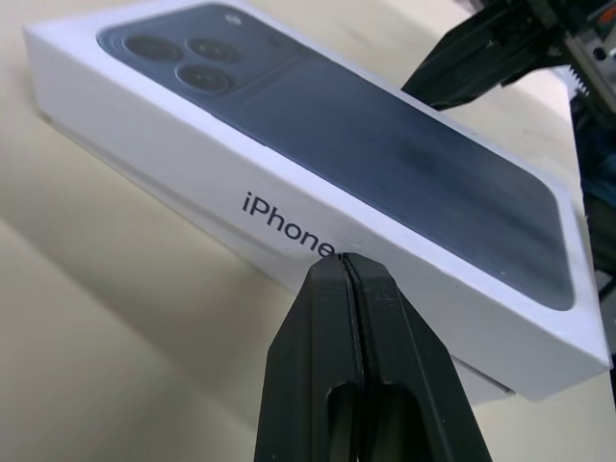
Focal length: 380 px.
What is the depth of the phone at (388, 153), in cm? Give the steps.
Real size: about 15.8 cm
Opposite edges: (152, 18), (566, 256)
Size in the image = sqrt((566 - 152)^2 + (256 - 18)^2) = 478 px
Distance = focal length * real size / size in the image = 380 * 15.8 / 478 = 12.6 cm
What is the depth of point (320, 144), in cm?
11.1
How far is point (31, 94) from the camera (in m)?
0.125
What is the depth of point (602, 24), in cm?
15.3
